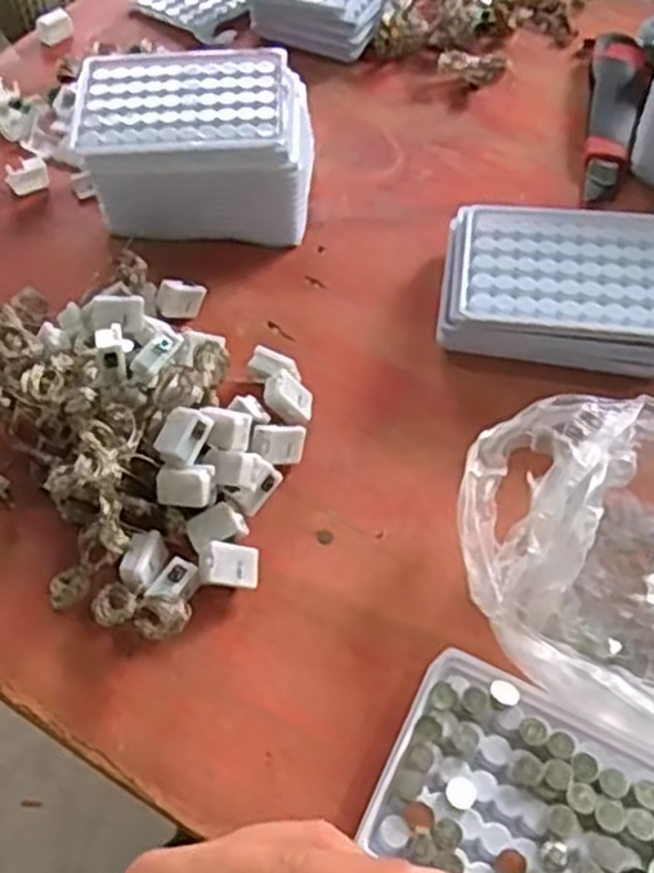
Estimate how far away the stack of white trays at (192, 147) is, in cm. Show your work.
Edges: (69, 144), (313, 144)
True size ~ 15.6 cm
Size in the image = 313 - 69 = 244 px
Focal length ~ 860 px
Distance from the camera = focal length * true size / size in the image = 860 * 15.6 / 244 = 55.0 cm
